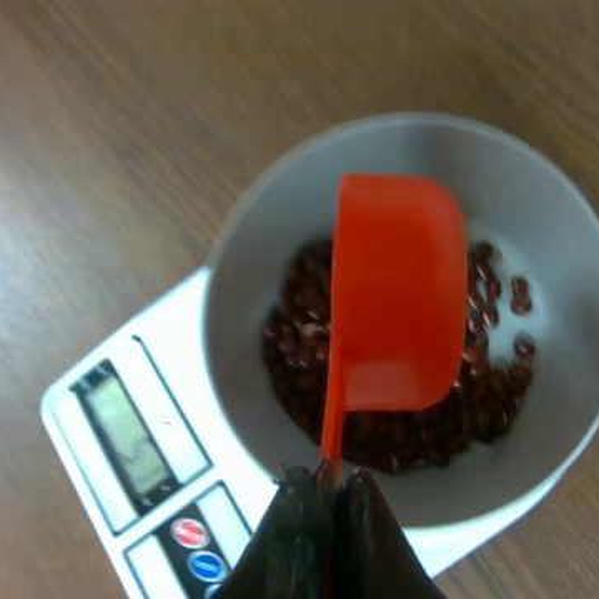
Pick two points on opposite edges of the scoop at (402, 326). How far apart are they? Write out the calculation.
Actual size ≈ 3.0 cm
Edge pixels: (332, 322), (463, 330)
Apparent size = √((463 - 332)² + (330 - 322)²) = 131 px
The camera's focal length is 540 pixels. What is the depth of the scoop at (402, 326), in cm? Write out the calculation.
Distance = focal length · actual size / apparent size = 540 · 3.0 / 131 = 12.4 cm
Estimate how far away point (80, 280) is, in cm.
27.1
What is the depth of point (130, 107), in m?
0.289
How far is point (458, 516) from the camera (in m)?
0.142
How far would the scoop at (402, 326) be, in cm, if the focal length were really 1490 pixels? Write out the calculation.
Distance = focal length · actual size / apparent size = 1490 · 3.0 / 131 = 34.1 cm
